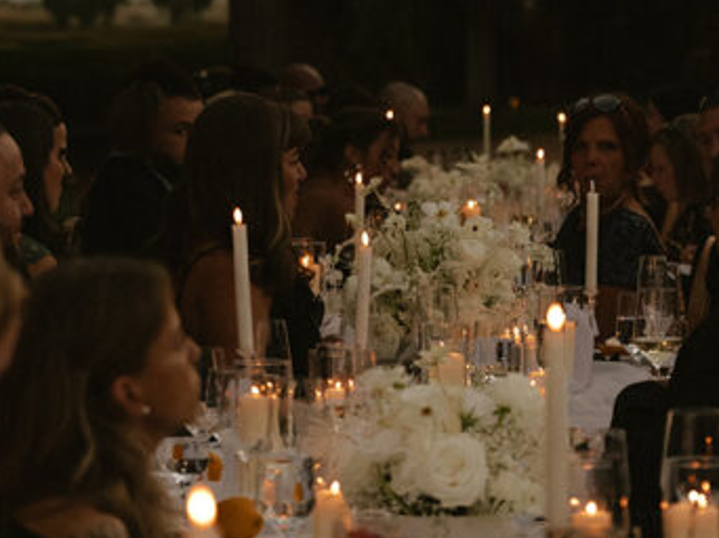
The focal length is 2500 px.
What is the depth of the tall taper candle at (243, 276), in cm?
571.1
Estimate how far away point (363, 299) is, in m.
6.180
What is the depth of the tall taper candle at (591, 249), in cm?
710.9
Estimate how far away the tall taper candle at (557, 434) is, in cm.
395.7
